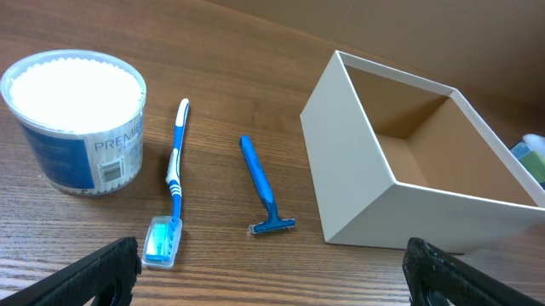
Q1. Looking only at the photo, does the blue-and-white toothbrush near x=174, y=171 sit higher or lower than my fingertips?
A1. Higher.

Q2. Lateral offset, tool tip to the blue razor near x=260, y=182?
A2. 1.2 centimetres left.

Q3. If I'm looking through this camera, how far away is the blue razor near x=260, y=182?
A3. 26.9 centimetres.

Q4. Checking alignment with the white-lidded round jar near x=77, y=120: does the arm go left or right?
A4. Left.

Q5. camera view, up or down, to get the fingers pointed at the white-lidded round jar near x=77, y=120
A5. Up.

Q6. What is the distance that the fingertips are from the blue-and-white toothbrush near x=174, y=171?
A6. 17.8 centimetres.

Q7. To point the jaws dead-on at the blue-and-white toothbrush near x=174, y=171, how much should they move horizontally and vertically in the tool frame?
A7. 8.8 centimetres left and 5.2 centimetres down.

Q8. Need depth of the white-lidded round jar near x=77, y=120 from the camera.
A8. 17.3 centimetres.

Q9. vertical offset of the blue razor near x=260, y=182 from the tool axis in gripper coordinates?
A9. 7.1 centimetres down.

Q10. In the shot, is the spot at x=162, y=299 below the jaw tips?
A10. Yes.

